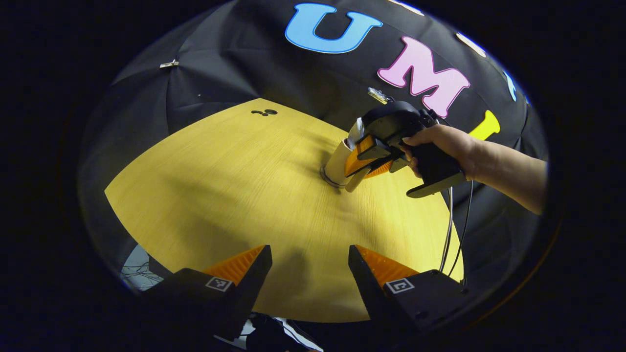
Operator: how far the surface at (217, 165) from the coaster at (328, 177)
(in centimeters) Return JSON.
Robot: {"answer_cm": 26.1}
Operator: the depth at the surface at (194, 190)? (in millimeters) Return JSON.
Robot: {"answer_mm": 224}
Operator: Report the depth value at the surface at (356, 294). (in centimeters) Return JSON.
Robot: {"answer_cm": 19.8}
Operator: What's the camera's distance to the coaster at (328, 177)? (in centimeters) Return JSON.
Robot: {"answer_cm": 38.6}
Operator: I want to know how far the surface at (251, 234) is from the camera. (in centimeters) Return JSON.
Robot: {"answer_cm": 22.1}
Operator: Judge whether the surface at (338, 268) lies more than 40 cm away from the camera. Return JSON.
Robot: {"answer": false}
